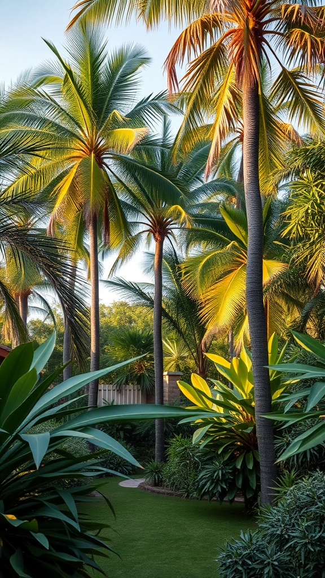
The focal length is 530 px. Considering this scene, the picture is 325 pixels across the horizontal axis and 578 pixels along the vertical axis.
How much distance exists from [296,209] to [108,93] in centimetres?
718

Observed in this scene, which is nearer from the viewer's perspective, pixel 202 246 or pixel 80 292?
pixel 80 292

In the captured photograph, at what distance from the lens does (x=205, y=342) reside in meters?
16.9

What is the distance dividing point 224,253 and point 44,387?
11.2 metres

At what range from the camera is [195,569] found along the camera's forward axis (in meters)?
5.62

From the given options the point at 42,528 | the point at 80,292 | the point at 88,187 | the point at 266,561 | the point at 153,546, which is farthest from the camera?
the point at 88,187

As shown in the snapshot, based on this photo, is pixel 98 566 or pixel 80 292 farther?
pixel 80 292

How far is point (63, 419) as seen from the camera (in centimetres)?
1380

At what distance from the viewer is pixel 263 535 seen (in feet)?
16.6

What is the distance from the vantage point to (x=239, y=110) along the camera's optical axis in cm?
1193

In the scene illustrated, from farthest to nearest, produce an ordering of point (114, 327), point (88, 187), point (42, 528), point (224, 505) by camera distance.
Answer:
point (114, 327) → point (88, 187) → point (224, 505) → point (42, 528)

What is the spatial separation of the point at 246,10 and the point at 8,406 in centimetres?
735

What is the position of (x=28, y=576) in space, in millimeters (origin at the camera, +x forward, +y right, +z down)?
(3094, -776, 1662)

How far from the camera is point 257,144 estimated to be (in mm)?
8414

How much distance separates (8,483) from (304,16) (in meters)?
7.19

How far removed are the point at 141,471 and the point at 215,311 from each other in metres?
5.68

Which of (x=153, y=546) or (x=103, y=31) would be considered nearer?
(x=153, y=546)

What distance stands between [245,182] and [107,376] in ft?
55.2

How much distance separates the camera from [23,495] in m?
3.81

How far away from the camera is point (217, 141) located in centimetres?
901

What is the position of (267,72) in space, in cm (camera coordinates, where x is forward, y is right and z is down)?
(1725, 340, -699)

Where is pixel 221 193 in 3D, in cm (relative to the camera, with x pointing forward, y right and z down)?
(2077, 229, -370)

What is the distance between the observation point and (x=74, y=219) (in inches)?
602
